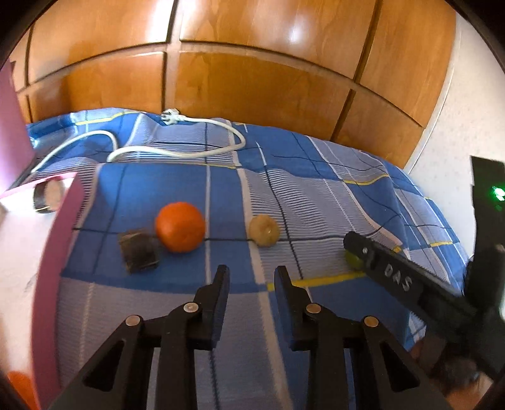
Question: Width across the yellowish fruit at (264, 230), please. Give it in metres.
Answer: about 0.029 metres

